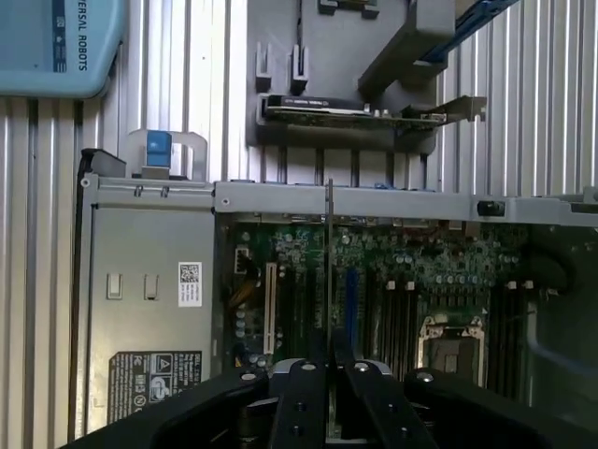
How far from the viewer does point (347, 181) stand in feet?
1.29

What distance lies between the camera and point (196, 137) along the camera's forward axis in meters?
0.24

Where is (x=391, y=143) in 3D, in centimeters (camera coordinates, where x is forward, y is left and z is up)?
(39.9, -10.2, 9.2)

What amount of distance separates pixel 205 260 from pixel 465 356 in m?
0.32

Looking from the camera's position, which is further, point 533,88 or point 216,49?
point 533,88

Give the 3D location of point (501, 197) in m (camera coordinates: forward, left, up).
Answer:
(0.233, -0.130, 0.020)

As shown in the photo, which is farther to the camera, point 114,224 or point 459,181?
point 459,181

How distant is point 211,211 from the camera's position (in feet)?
0.69

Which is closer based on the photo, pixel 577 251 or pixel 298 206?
pixel 298 206

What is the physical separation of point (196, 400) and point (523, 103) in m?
0.48

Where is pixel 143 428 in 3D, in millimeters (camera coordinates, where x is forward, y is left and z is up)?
(76, 32, -42)

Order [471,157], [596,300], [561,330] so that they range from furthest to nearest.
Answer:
[471,157]
[561,330]
[596,300]

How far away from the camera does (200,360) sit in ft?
0.69

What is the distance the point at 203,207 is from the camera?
8.15 inches

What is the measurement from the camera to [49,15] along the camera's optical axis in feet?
1.04

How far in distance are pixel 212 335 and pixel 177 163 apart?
0.11m

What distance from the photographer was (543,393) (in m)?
0.38

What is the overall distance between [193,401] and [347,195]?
0.15m

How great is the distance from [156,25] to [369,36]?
0.720 feet

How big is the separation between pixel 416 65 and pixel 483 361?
31.9cm

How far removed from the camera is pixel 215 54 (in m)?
0.37

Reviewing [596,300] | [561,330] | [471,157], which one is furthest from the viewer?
[471,157]

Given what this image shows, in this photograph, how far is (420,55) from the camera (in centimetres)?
29.6
